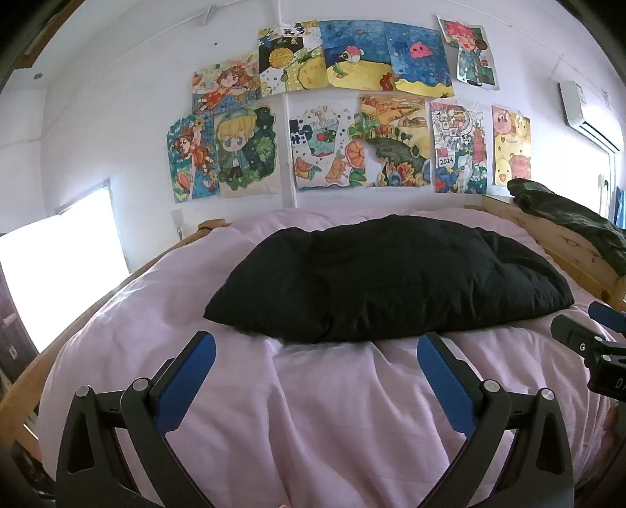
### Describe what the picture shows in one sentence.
A gripper with blue pads faces a bed with a pale pink cover and a black pillow-like cushion on it, below a white wall hung with colourful paintings and an air conditioner.

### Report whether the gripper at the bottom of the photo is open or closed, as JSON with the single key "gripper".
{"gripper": "open"}

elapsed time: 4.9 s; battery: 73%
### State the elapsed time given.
4.9 s

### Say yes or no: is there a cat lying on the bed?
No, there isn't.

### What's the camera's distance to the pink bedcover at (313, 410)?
Its depth is about 146 mm.

